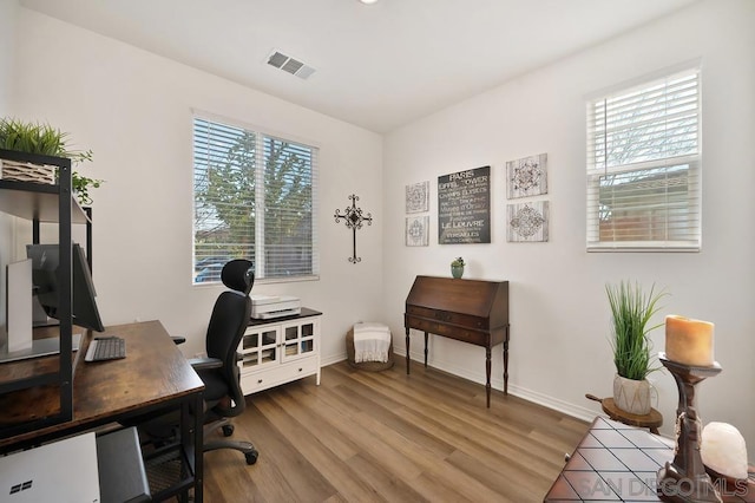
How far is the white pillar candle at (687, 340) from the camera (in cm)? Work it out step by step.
Opposite edges: (689, 317), (689, 365)
Physical size ≈ 14.2 cm
Size in the image = 365 − 317 = 48 px
Focal length ≈ 310 px
Depth = focal length × physical size / size in the image = 310 × 14.2 / 48 = 91.7 cm
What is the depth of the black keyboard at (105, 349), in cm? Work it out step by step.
Opposite edges: (86, 351), (125, 347)
Physical size ≈ 19.9 cm
Size in the image = √((125 − 86)² + (351 − 347)²) = 39 px
Depth = focal length × physical size / size in the image = 310 × 19.9 / 39 = 158.2 cm
